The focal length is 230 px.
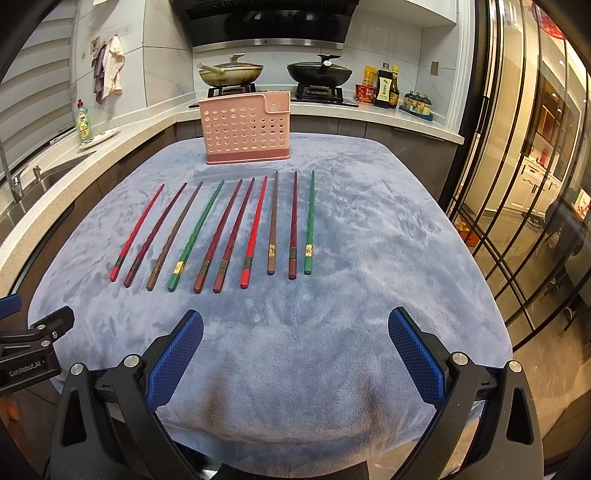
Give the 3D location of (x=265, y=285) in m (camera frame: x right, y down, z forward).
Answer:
(-0.032, 0.037, 0.226)

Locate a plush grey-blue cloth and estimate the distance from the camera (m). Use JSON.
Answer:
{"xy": [369, 259], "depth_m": 0.252}

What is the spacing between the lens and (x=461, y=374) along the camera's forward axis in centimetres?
5.5

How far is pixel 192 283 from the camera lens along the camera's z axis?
222mm

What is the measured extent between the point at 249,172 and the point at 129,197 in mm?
252

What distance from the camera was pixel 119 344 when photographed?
0.160 m

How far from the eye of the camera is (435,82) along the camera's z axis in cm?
88.2

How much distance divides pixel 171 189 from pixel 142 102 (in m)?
0.735

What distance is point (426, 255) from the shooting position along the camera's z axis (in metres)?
0.260

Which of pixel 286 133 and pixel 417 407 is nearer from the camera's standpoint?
pixel 417 407

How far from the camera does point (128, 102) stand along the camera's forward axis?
64.7 centimetres

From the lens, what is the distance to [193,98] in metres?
1.102

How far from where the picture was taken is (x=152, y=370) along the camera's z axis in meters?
0.061

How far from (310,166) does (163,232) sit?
0.297 m

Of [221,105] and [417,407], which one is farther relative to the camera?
[221,105]

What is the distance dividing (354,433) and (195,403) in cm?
12.3

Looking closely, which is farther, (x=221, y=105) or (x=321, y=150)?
(x=321, y=150)

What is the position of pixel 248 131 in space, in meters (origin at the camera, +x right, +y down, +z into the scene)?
(-0.099, -0.235, 0.412)
